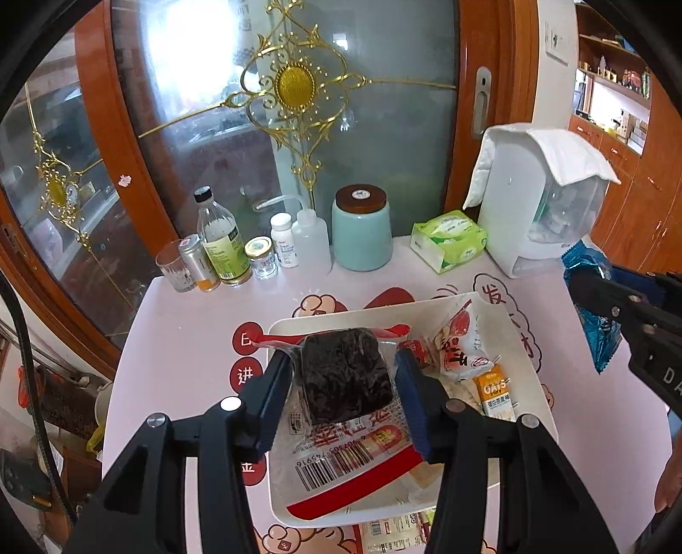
| the green packet at (451, 239) to the teal canister at (361, 218) dist (meters) | 0.18 |
| longest side of the teal canister at (361, 218) (meters) | 0.16 |
| breadth of the teal canister at (361, 218) (meters) | 0.10 |
